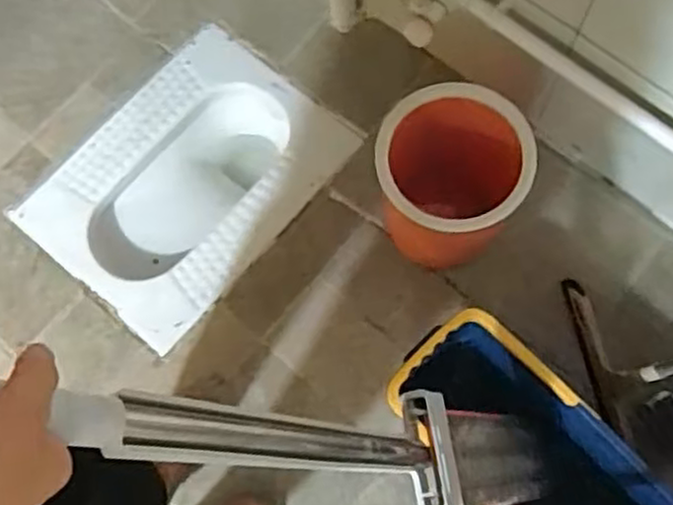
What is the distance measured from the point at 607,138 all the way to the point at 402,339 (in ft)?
1.52

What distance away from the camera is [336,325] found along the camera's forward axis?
4.083ft

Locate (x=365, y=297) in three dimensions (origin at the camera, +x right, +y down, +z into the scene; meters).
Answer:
(0.048, 0.075, 1.255)

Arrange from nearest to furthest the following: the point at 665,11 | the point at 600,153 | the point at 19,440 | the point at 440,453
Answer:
1. the point at 19,440
2. the point at 440,453
3. the point at 665,11
4. the point at 600,153

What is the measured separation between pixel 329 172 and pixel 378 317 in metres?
0.27

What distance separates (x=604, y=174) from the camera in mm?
1241

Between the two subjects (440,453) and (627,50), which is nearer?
(440,453)

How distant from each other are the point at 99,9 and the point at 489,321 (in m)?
0.93

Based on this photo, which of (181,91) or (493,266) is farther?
(181,91)

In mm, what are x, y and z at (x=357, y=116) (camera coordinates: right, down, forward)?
(37, -239, 1335)

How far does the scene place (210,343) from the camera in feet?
4.10

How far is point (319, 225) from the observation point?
1.29 metres

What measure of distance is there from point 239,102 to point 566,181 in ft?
1.94

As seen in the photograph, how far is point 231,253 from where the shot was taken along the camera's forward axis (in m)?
1.27

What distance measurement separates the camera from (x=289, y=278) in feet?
4.18

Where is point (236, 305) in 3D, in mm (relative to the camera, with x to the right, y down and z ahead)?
(-168, 89, 1265)

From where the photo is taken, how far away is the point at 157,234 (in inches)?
55.12

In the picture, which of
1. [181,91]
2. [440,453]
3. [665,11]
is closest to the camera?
[440,453]

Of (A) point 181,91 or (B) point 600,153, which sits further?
(A) point 181,91

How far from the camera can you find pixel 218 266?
1.27m

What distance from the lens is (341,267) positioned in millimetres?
1268

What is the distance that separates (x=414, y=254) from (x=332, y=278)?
0.14 m

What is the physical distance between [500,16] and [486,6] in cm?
2.5
